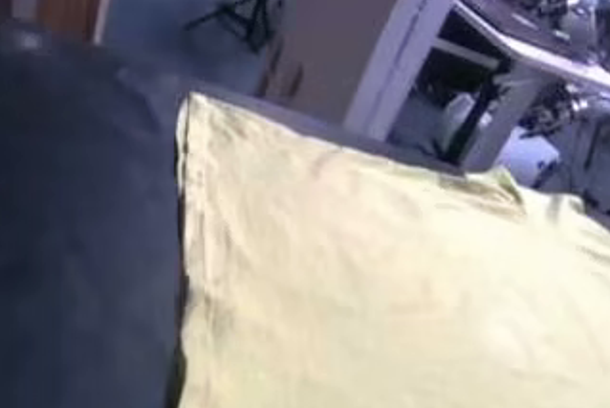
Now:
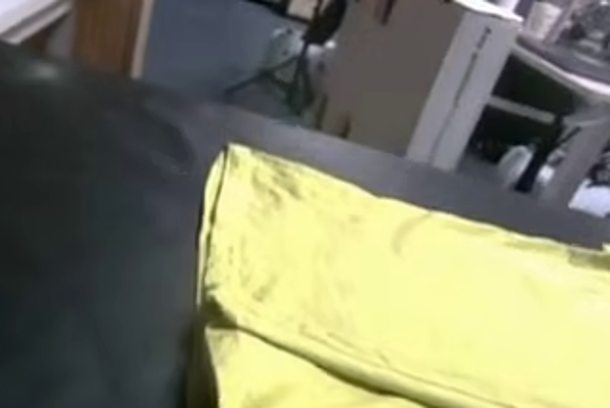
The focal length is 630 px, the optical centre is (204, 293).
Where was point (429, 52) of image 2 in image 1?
[375, 12]
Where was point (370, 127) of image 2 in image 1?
[319, 78]
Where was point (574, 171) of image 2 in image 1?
[505, 124]
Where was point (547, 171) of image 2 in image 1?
[487, 119]
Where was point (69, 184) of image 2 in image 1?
[62, 152]
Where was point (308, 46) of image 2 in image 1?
out of view
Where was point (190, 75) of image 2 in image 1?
[148, 8]
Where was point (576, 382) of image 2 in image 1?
[438, 311]
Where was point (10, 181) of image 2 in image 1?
[15, 149]
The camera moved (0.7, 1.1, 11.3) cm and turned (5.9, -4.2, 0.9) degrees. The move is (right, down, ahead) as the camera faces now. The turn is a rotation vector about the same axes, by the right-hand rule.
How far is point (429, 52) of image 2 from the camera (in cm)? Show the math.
Same point in image 1: (375, 12)
Lens distortion: small
With the camera's turn undone = (375, 12) rotated by (-5.9, 4.2, -0.9) degrees = (414, 78)
Shift in y = 78 - 52 = 26 px
Pixels from centre = 78 - 293 = -215 px
Depth = (focal length * move down - pixels from centre * move ahead) / shift = (630 * 1.1 - (-215) * 11.3) / 26 = (693 - (-2429.5)) / 26 = 3122.5 / 26 = 120.1 cm
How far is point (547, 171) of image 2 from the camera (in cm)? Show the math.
Same point in image 1: (487, 119)
Lens distortion: small
With the camera's turn undone = (487, 119) rotated by (-5.9, 4.2, -0.9) degrees = (535, 177)
Shift in x = 535 - 547 = -12 px
Pixels from centre = 535 - 204 = 331 px
Depth = (focal length * move right - pixels from centre * move ahead) / shift = (630 * 0.7 - 331 * 11.3) / (-12) = (441 - 3740.3) / (-12) = -3299.3 / (-12) = 274.9 cm
